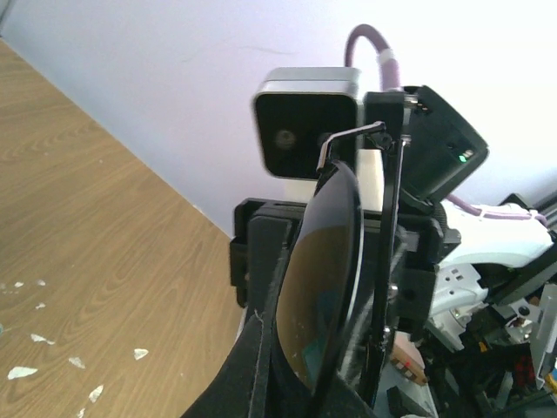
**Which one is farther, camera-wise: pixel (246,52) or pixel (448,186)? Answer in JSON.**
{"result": "pixel (246,52)"}

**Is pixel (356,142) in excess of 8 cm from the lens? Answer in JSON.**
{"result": true}

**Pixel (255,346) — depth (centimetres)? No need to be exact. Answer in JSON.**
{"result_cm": 7}

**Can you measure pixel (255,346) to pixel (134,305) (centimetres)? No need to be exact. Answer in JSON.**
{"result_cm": 42}

